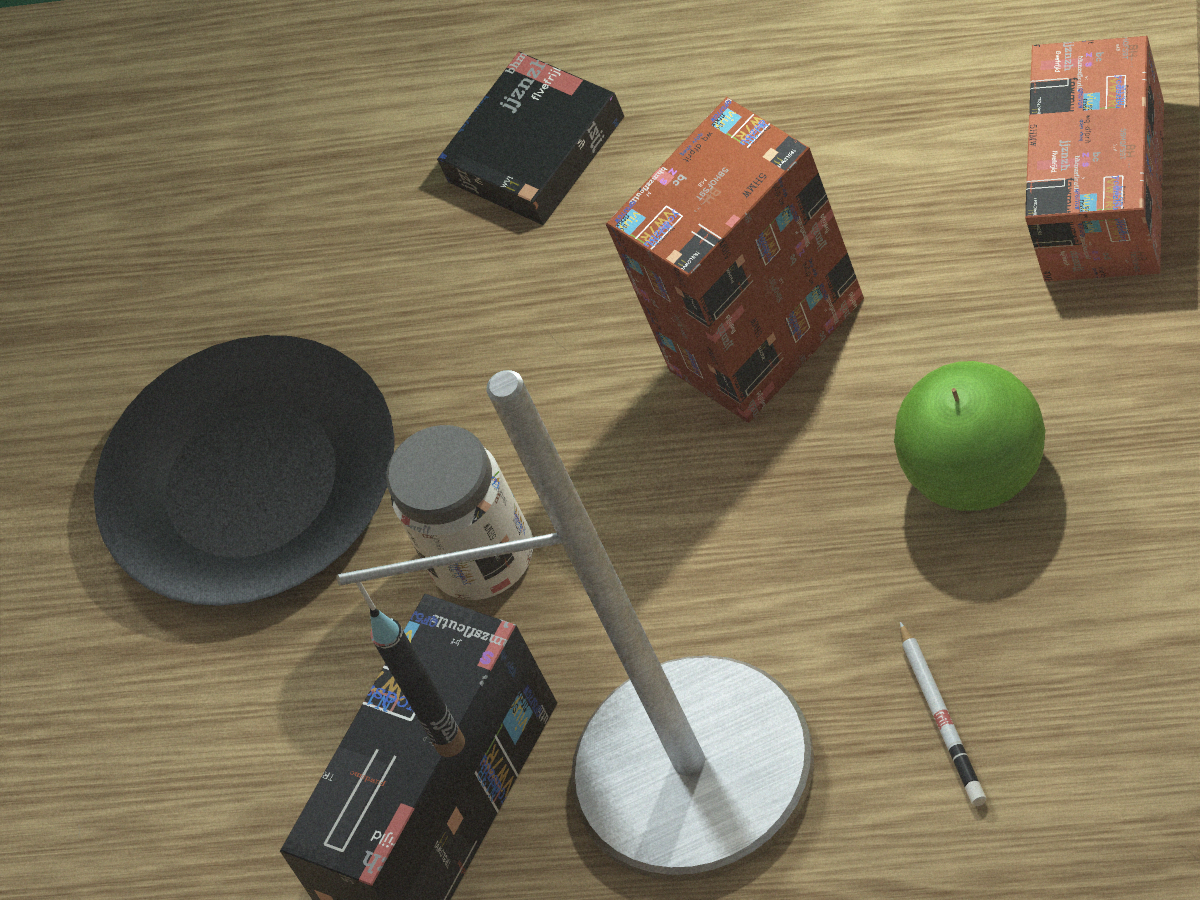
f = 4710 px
how far between the surface at (1183, 636) and the box located at (1095, 159)

~0.9 feet

what is distance between the surface at (1065, 94) and the jar located at (457, 509)

~1.4 feet

Is the box located at (1095, 159) nearer than 20 feet to the camera or not? Answer yes or no.

yes

I need to know if the surface at (795, 340) is closer than 22 feet to the camera. Answer yes or no.

yes

